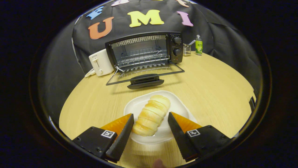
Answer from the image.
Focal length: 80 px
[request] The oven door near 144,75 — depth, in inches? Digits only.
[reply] 8.2
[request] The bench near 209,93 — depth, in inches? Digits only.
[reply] 7.1
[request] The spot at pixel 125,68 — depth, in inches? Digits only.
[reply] 12.7
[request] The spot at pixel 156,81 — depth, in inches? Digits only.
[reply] 8.3
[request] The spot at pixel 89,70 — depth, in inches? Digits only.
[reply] 25.0
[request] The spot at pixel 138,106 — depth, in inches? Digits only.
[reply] 7.2
